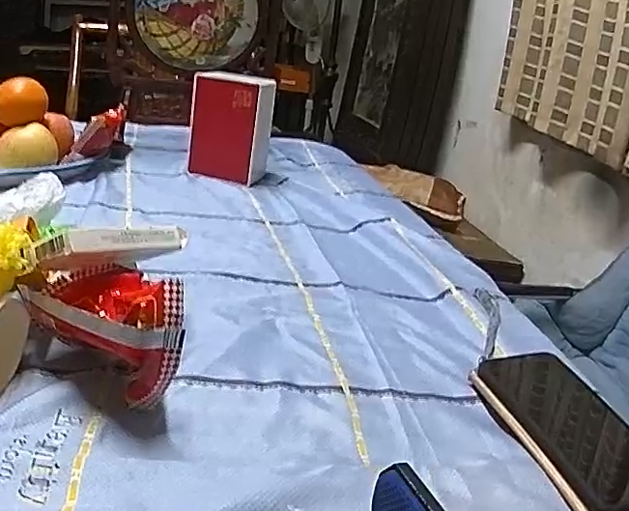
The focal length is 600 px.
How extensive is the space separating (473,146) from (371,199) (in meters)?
1.26

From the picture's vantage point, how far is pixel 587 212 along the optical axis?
141.1 cm

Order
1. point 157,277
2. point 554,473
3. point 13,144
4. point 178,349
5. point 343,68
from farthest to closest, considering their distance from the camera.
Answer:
point 343,68 → point 13,144 → point 157,277 → point 554,473 → point 178,349

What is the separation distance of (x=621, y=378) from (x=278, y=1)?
930 mm

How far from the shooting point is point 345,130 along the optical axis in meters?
2.48

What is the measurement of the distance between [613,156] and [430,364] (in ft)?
3.17

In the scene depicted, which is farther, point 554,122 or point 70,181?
point 554,122

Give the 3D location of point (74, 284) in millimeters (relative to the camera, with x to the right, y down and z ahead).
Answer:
(-147, 17, 346)

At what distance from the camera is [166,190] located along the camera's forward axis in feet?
2.39

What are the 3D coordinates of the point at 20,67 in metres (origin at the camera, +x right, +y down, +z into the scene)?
(-1.980, -1.384, 3.681)

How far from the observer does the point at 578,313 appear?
1150 mm

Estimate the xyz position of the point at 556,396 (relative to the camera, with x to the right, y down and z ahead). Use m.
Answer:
(0.178, 0.093, 0.395)

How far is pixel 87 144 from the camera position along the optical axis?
72.3 cm

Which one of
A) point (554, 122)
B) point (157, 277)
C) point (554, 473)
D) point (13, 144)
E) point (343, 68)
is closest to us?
point (554, 473)

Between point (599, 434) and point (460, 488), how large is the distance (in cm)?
12.2

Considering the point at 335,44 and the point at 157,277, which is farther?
the point at 335,44

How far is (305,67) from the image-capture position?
3041mm

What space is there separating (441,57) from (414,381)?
1.82 metres

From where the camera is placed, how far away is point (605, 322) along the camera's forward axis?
3.686 ft

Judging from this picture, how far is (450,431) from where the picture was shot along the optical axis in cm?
37.3

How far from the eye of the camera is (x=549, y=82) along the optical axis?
56.38 inches

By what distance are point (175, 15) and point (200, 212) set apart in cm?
36.2

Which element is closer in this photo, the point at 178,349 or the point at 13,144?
the point at 178,349
